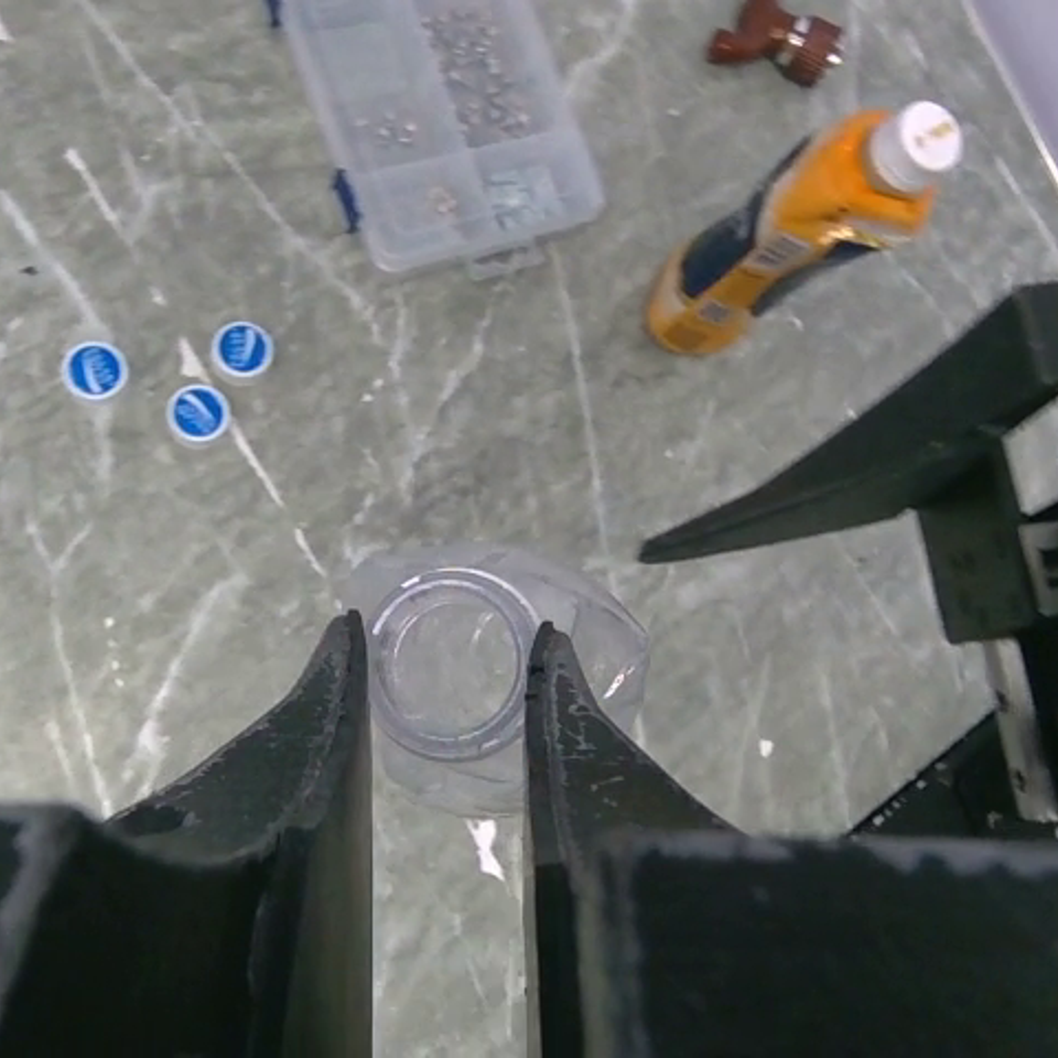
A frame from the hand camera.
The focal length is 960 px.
Would the orange bottle go between two walls 1.4 in apart? True or false?
Answer:
false
Which sits further from the lens, the blue cap at (x=91, y=364) or the white cap at (x=915, y=148)?
Answer:
the blue cap
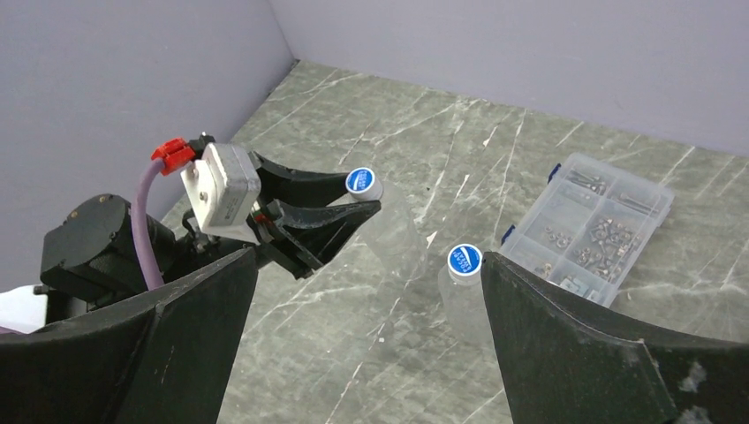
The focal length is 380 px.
Would the cap at (x=362, y=183) go between two walls 2 in apart? True or false?
Answer:
true
